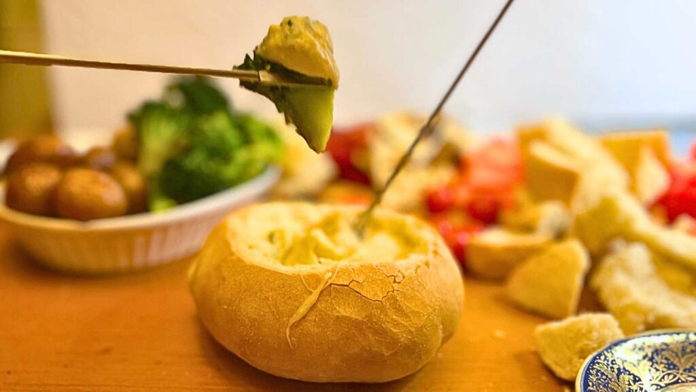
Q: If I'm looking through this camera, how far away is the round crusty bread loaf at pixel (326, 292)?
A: The camera sees the round crusty bread loaf at pixel (326, 292) at a depth of 35.8 cm.
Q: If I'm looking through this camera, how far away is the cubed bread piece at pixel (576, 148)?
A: The camera sees the cubed bread piece at pixel (576, 148) at a depth of 52.3 cm.
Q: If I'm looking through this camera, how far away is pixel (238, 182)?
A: The camera sees pixel (238, 182) at a depth of 52.0 cm.
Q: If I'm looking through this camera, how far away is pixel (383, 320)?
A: The camera sees pixel (383, 320) at a depth of 35.7 cm.
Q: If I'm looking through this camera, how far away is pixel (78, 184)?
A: The camera sees pixel (78, 184) at a depth of 45.0 cm.
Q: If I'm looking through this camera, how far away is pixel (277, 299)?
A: The camera sees pixel (277, 299) at a depth of 36.0 cm.
